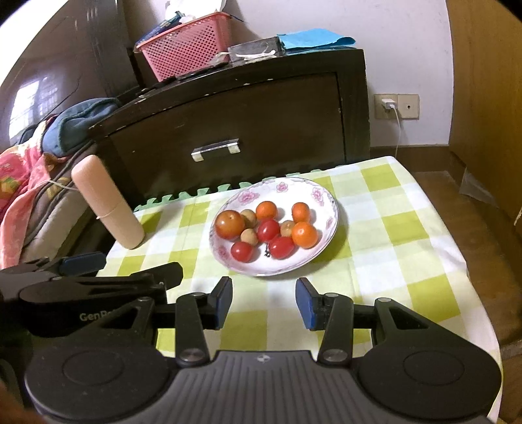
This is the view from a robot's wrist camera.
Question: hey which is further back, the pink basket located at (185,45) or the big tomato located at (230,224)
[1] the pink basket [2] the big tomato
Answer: 1

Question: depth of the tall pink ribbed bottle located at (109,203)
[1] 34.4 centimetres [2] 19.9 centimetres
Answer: 1

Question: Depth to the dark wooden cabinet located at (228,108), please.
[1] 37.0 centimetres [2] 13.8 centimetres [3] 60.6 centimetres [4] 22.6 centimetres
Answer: 1

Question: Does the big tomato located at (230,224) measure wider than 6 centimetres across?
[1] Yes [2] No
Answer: 2

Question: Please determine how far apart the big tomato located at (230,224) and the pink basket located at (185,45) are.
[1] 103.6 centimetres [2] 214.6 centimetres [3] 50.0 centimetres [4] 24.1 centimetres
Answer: 3

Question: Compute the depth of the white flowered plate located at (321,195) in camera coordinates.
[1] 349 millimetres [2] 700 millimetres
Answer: 1

